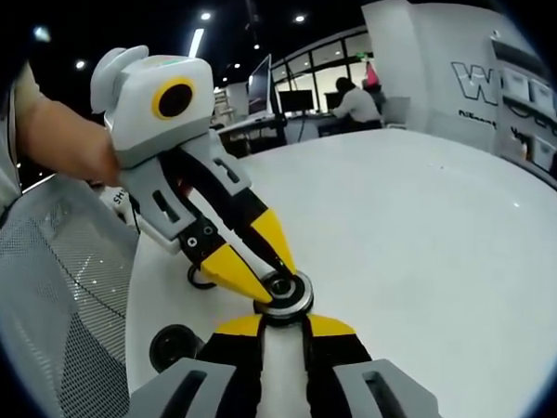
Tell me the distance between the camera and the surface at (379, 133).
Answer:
Around 76.0 centimeters
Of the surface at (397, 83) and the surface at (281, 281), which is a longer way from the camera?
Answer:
The surface at (397, 83)
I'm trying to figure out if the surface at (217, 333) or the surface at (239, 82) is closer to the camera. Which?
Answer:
The surface at (217, 333)
